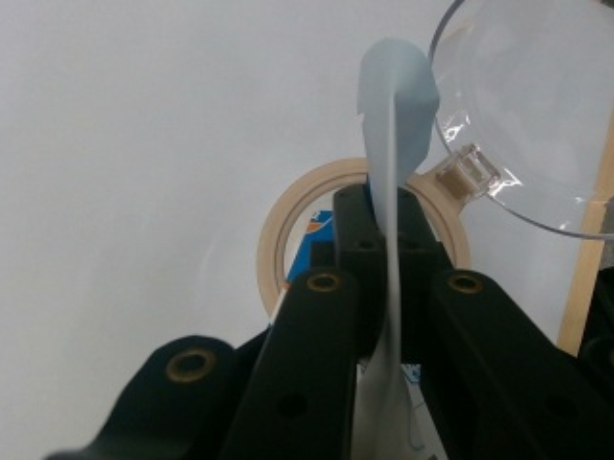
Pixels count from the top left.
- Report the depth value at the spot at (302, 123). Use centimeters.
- Somewhere near 25 cm.
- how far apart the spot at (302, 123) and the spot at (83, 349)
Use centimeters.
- About 18 cm apart.
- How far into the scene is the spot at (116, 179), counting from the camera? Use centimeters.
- Estimated at 25 cm.
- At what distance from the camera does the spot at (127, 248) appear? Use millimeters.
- About 242 mm.
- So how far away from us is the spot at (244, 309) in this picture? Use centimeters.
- 24 cm, roughly.
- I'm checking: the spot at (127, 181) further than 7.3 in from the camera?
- Yep
